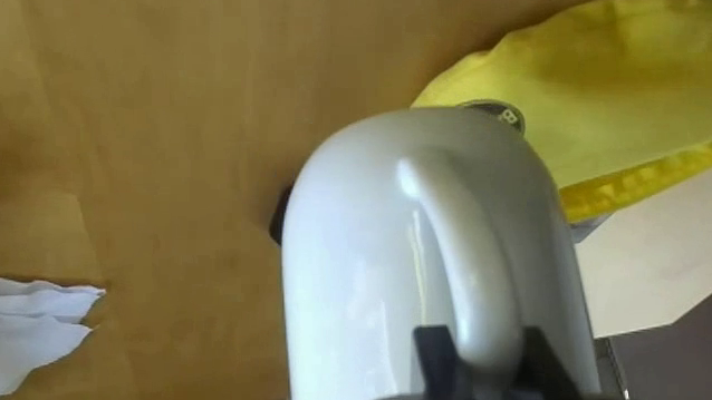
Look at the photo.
Calculate the distance from pixel (703,348) to the yellow pouch seen at (621,86). Report lengths in centimetres.
130.2 cm
Find the distance between pixel (324,123) and the camera. Report lengths in centimetres.
34.5 cm
What's the straight distance from pixel (324,123) over to pixel (431,93)? Report lengths in centimetres.
4.6 cm
Looking at this photo, what's the depth of the yellow pouch seen at (621,86)? Report lengths in centimetres.
31.4 cm
